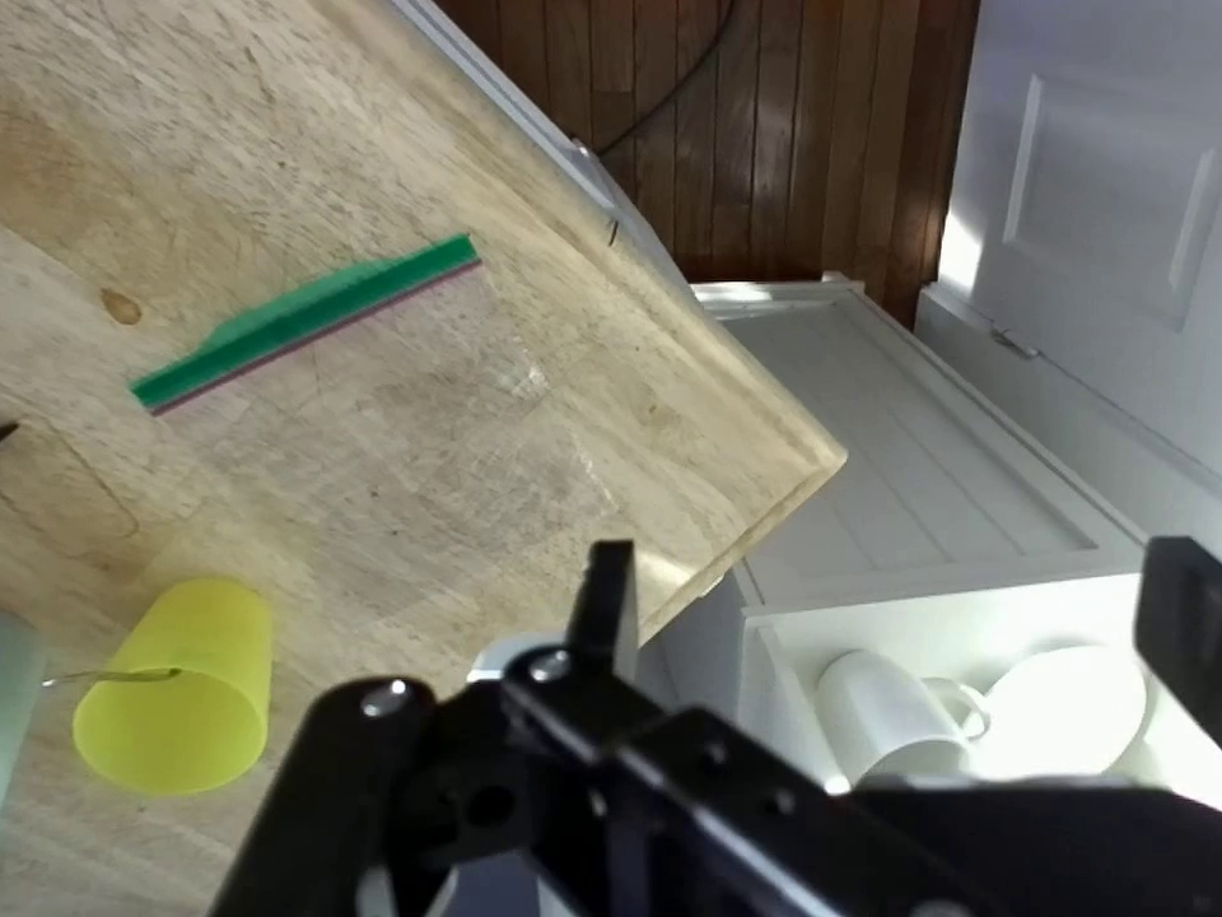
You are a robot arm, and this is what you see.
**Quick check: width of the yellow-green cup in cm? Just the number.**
7.7

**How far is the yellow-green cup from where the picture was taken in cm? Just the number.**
44.0

